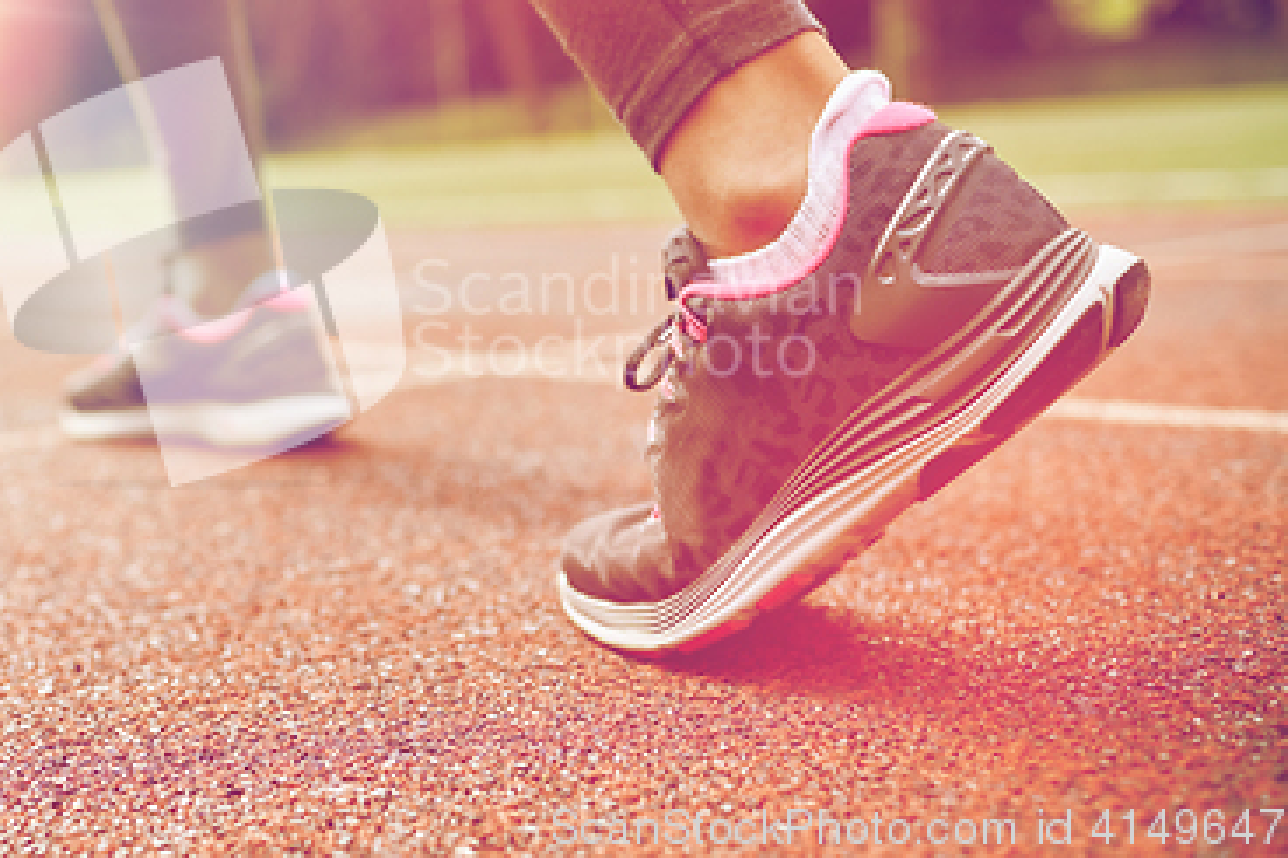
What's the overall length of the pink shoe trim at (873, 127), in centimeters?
About 11.5 centimeters
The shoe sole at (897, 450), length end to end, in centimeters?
About 23.5 centimeters
